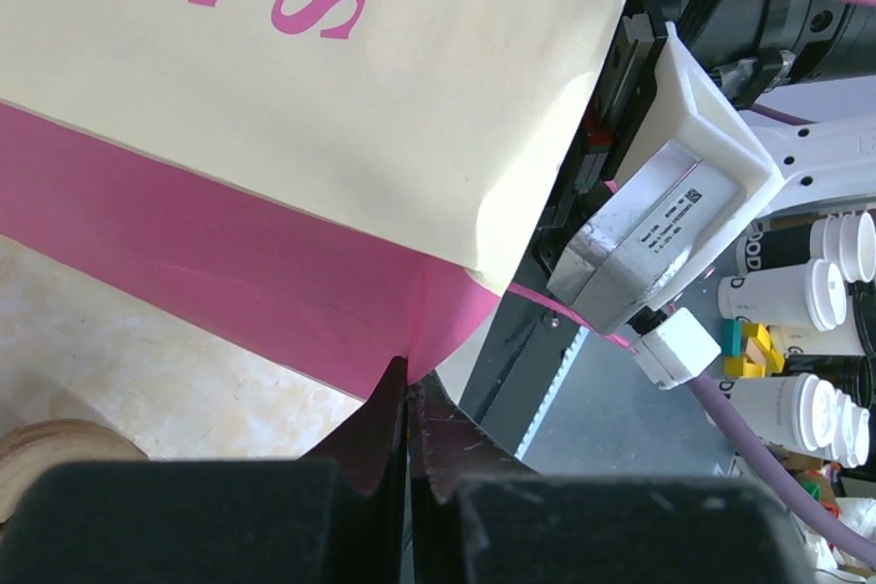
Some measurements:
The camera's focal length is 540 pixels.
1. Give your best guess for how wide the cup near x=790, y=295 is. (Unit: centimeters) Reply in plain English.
The breadth of the cup near x=790, y=295 is about 7.3 centimeters.
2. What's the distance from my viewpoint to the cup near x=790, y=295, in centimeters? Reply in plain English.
Relative to the camera, the cup near x=790, y=295 sits at a depth of 65.9 centimeters.
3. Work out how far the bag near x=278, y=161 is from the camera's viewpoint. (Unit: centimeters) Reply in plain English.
The camera sees the bag near x=278, y=161 at a depth of 11.4 centimeters.
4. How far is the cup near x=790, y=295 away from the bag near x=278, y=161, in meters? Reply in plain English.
The Euclidean distance from the cup near x=790, y=295 to the bag near x=278, y=161 measures 0.741 meters.
